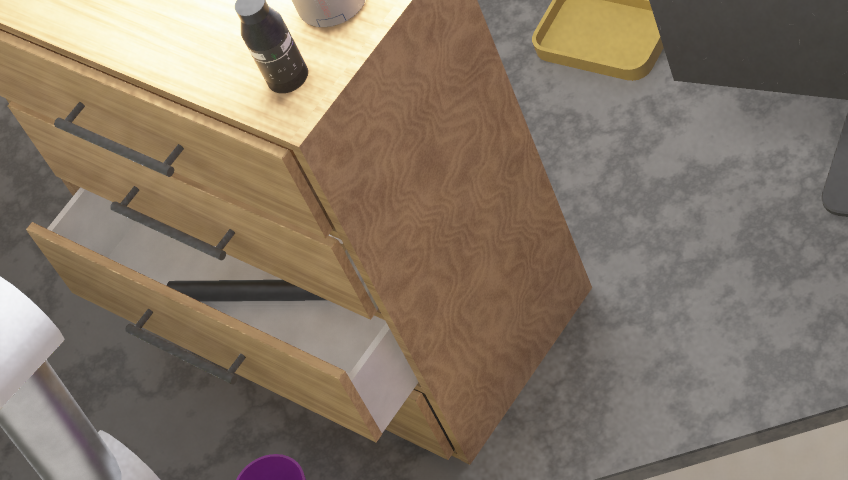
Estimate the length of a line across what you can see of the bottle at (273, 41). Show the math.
Real size ≈ 4.2 cm
Edge pixels: (250, 53), (289, 33)
Apparent size = √((289 - 250)² + (53 - 33)²) = 44 px
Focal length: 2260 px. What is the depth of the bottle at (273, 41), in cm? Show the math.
Distance from the camera = focal length · real size / apparent size = 2260 · 4.2 / 44 = 215.7 cm
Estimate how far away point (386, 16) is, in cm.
220.9
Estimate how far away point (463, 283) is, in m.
2.48
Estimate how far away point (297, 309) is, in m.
2.62
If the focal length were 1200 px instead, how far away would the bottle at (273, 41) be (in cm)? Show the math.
Distance from the camera = focal length · real size / apparent size = 1200 · 4.2 / 44 = 114.5 cm
